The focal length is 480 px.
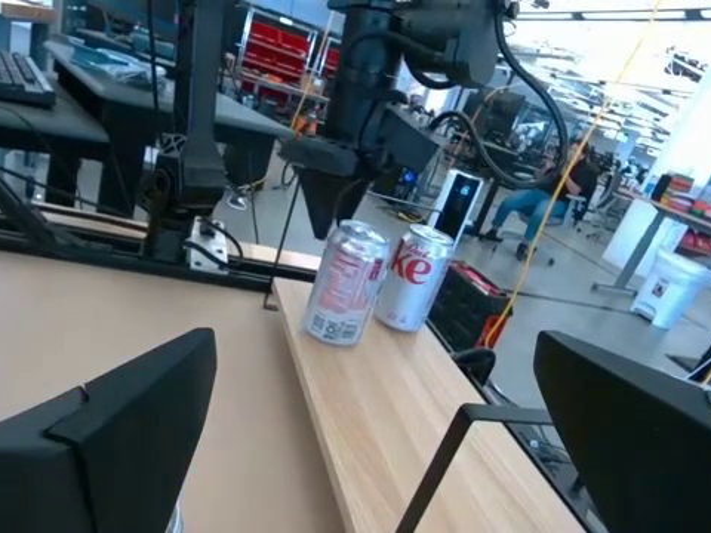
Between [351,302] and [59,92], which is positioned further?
[59,92]

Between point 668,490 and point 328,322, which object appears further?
point 328,322

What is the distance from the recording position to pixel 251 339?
552 mm

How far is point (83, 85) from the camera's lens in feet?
3.148

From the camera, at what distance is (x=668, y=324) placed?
455.8 cm

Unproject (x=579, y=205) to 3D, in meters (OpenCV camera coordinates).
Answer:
(2.241, -0.615, 4.932)

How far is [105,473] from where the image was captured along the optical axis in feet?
0.207

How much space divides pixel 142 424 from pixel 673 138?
537.4 cm

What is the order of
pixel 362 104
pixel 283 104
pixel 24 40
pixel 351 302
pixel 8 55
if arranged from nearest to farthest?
pixel 362 104 < pixel 351 302 < pixel 8 55 < pixel 24 40 < pixel 283 104

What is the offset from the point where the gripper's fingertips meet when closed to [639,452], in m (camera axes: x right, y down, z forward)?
(0.039, 0.010, -0.032)

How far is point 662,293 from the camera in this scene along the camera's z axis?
416.3 cm

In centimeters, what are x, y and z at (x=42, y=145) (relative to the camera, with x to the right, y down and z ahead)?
(-56.8, -21.8, 84.2)

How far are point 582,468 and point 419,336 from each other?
507 mm

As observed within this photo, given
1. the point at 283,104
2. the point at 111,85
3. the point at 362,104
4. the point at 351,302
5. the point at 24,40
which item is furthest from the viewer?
the point at 283,104

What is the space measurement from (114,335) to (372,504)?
30.7cm

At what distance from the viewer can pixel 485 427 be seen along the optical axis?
46.8 centimetres

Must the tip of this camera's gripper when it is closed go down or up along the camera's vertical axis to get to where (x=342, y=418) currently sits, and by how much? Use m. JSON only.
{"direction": "down", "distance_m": 0.111}

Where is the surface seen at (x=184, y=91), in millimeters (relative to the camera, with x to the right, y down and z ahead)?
(-199, -204, 551)

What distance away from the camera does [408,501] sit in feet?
1.164

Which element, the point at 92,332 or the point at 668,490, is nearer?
the point at 668,490

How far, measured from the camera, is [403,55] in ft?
1.362

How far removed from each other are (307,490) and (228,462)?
0.221ft

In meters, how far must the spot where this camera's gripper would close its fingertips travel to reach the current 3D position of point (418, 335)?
0.497

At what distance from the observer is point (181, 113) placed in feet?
1.830

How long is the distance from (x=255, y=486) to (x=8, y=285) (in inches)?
13.66

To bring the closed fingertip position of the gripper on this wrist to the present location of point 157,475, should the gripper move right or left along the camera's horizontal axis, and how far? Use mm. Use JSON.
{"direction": "left", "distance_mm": 38}

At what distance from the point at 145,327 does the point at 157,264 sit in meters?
0.129
